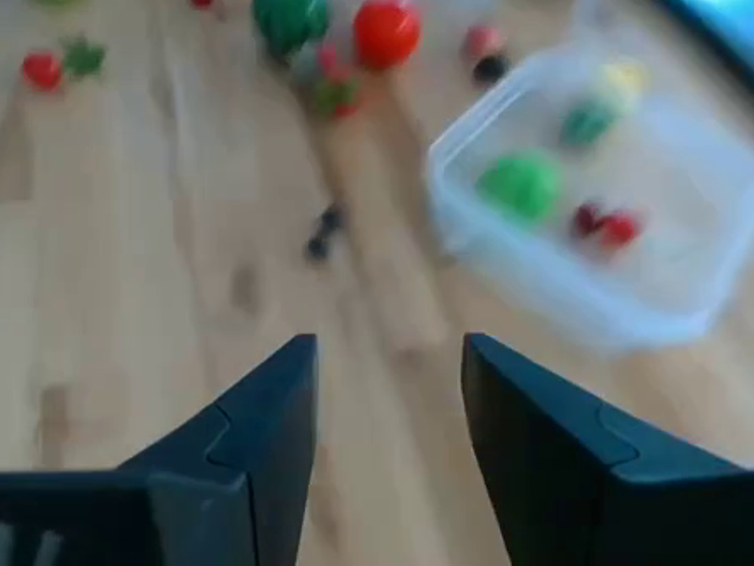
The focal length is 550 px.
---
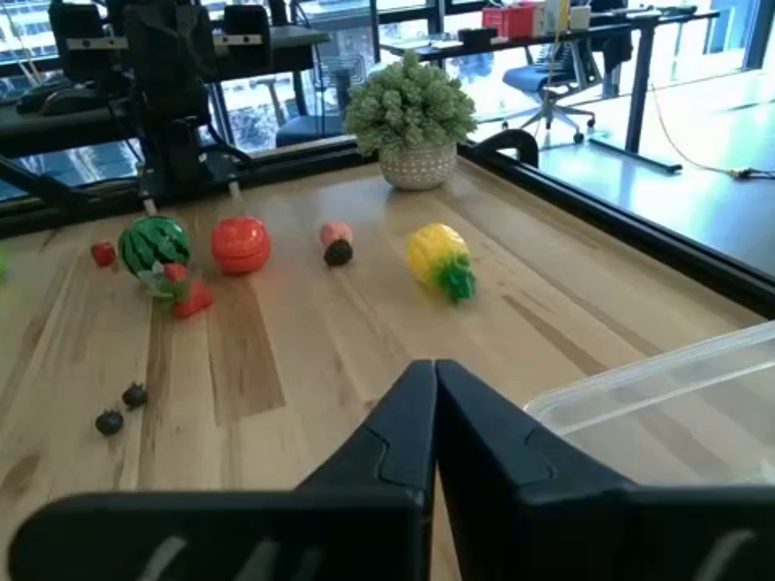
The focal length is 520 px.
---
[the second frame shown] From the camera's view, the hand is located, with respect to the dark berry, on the right.
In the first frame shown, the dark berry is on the right.
